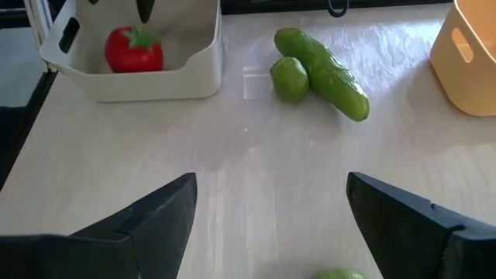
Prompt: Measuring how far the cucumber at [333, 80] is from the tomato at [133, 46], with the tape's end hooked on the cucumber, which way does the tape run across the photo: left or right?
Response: Left.

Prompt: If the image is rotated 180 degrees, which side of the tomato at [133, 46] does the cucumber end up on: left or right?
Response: Left.

